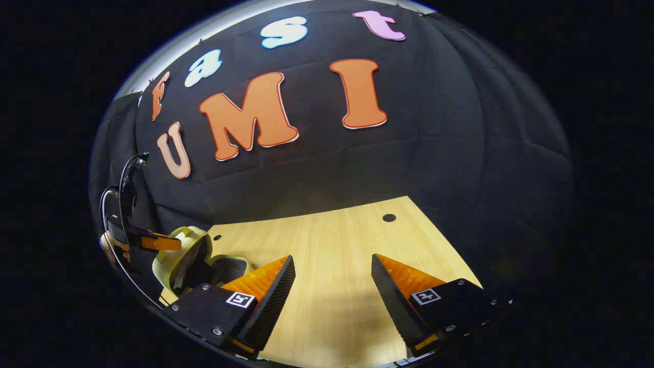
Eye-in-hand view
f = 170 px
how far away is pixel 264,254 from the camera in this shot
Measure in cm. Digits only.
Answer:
53.3
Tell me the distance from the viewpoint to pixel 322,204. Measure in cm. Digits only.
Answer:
70.7
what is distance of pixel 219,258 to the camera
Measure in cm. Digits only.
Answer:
44.7
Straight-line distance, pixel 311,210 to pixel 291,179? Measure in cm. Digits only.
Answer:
19.3
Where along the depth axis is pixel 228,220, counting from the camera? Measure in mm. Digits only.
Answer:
745
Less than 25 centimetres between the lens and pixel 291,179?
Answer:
no
